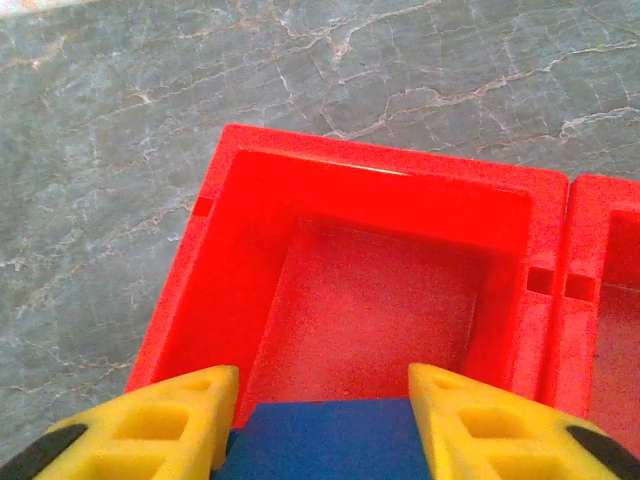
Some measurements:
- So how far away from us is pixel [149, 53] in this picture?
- Roughly 282 millimeters.
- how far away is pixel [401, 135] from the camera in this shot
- Roughly 219 millimeters.
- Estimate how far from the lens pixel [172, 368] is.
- Roughly 134 millimeters.
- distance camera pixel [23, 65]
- Roughly 309 millimeters.
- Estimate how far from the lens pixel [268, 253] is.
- Roughly 186 millimeters.
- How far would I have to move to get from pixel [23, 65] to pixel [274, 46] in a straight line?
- Roughly 213 millimeters.
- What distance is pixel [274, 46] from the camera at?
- Roughly 258 millimeters.
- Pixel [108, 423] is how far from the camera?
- Roughly 64 millimeters.
